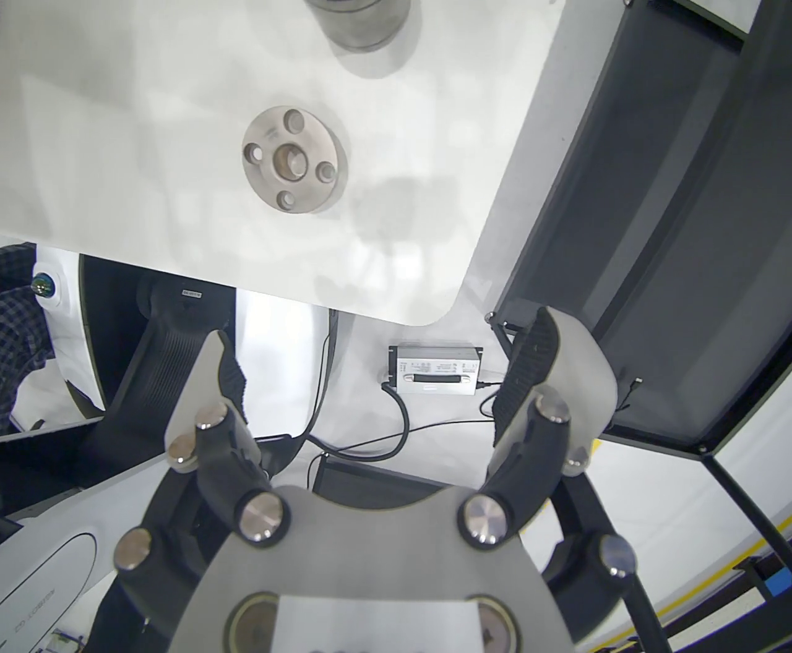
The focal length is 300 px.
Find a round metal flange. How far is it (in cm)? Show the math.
Location: (292, 159)
Edges: (294, 107), (294, 213)
Size in pixels = 213 - 107 = 106 px
Actual size ≈ 5.7 cm
Distance = focal length * actual size / size in pixels = 300 * 5.7 / 106 = 16.1 cm
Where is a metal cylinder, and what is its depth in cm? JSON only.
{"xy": [364, 26], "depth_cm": 12.5}
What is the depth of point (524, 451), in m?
0.069
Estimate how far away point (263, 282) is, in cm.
22.9
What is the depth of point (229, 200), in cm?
19.9
